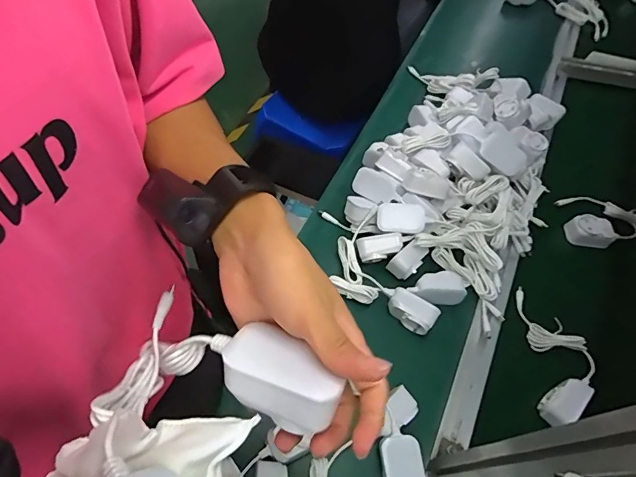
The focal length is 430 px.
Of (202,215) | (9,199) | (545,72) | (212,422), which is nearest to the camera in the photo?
(9,199)

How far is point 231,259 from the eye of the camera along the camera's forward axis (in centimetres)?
27.9

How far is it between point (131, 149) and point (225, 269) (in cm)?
11.0

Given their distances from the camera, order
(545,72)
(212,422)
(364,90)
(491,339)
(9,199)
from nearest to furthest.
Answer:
(9,199), (212,422), (491,339), (545,72), (364,90)

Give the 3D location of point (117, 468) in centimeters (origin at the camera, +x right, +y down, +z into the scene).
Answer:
(-9.1, 10.4, 18.9)

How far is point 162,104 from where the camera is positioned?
33.7 cm

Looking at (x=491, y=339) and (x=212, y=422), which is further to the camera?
(x=491, y=339)

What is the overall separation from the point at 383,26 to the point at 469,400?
2.941ft

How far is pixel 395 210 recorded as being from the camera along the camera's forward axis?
2.254ft

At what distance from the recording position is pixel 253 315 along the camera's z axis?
273mm

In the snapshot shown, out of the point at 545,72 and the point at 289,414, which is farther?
the point at 545,72

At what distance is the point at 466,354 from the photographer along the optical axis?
25.53 inches

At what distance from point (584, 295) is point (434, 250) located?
9.77 inches

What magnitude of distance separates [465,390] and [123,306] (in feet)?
1.60

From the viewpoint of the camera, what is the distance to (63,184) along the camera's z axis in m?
0.24

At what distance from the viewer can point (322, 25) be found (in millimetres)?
1190

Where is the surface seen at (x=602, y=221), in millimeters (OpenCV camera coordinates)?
(467, -29, 759)

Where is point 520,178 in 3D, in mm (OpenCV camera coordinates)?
(348, -105, 783)

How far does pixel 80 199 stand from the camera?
256 millimetres

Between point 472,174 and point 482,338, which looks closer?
point 482,338

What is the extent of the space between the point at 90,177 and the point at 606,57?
108.9 centimetres

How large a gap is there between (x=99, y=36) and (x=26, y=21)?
1.81 inches

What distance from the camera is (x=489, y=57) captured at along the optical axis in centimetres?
113.4
